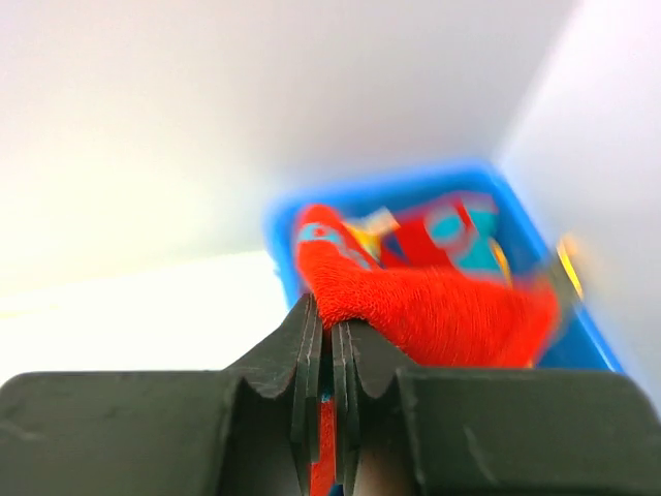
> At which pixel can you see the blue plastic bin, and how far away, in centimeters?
(281,233), 47.1cm
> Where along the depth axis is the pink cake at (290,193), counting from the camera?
Pink cake not found.
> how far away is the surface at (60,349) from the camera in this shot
Approximately 52.1cm.
